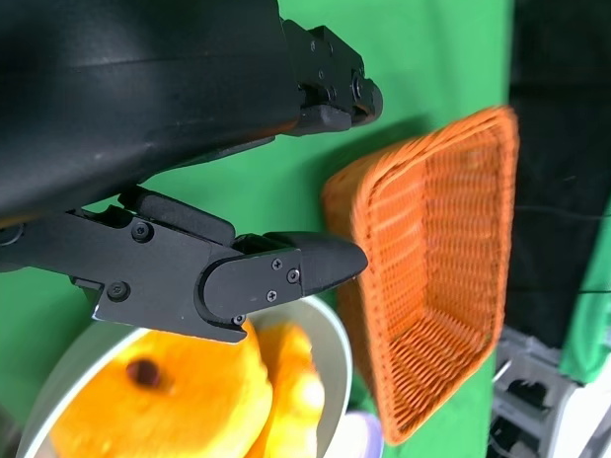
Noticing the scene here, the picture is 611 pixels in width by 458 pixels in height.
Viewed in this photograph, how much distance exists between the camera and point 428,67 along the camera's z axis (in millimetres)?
367

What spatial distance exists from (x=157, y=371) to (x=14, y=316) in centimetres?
8.8

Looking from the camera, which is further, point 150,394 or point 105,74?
point 150,394

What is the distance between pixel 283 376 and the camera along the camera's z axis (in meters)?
0.233

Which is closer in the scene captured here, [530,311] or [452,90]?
[452,90]

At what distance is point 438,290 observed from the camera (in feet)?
1.474

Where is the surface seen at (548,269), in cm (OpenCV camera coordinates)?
(52.0, 8.8, 81.4)

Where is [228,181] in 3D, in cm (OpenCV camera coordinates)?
(-5.5, -3.4, 27.6)

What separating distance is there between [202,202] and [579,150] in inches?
27.54

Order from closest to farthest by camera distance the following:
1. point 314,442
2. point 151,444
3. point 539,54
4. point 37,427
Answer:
point 37,427, point 151,444, point 314,442, point 539,54

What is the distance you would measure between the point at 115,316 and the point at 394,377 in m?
0.374

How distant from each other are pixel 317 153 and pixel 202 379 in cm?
19.2

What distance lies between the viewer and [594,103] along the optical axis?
0.626 metres

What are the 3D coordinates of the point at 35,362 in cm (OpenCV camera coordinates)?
(-16.4, 8.1, 23.1)

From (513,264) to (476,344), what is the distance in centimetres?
52.2

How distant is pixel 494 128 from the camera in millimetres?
324

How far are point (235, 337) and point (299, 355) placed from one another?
13.3 cm

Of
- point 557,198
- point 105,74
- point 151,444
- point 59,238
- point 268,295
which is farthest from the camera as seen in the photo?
point 557,198

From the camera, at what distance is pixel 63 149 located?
2.36 inches

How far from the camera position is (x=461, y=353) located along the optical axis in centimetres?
43.3

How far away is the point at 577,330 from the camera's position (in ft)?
2.658

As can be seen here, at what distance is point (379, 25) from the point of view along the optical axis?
1.045 ft

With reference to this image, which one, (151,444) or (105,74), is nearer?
(105,74)
